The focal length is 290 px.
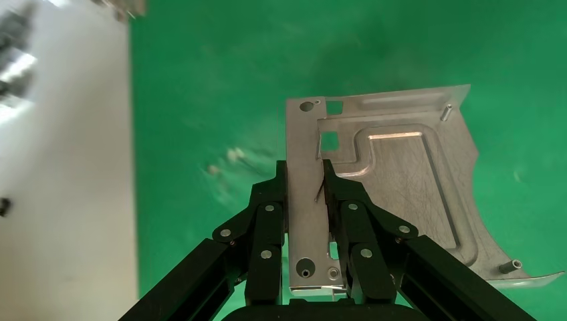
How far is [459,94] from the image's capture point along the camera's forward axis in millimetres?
184

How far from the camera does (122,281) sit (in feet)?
0.945

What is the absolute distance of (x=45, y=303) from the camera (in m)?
0.309

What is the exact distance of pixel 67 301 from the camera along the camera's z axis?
30.2 cm

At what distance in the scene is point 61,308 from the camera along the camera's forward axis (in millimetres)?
303
